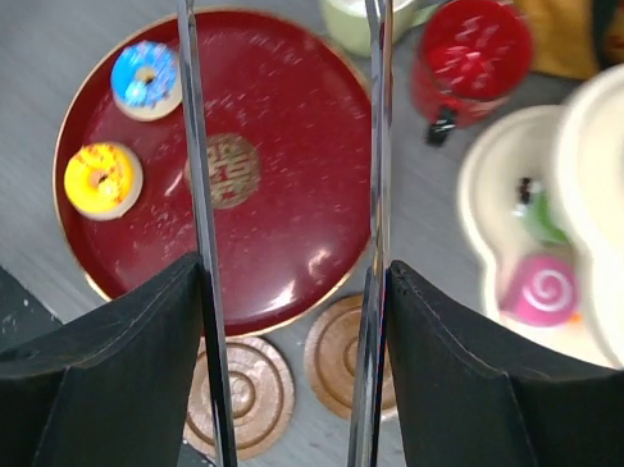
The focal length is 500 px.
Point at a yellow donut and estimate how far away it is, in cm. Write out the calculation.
Location: (104, 175)
Edges: (64, 181), (141, 181)
Size in pixels = 141 - 64 = 77 px
Physical size: about 6.7 cm
Distance from the camera = focal length * physical size / size in pixels = 500 * 6.7 / 77 = 43.5 cm
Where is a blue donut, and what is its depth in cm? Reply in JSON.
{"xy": [144, 73], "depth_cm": 45.4}
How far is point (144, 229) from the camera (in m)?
0.462
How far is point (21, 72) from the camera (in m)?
0.494
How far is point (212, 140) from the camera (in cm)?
46.9
